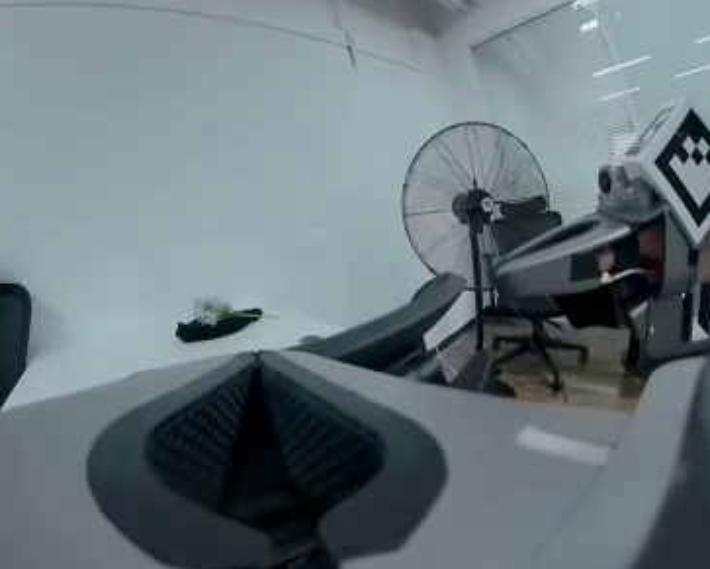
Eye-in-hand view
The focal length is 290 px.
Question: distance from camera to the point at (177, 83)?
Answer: Roughly 0.840 m

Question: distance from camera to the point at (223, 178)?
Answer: Roughly 1.040 m

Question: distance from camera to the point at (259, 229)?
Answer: Roughly 1.173 m

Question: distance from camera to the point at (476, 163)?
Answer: Roughly 1.373 m

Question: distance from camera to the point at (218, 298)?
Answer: Roughly 1.070 m

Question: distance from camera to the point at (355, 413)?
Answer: Roughly 0.079 m

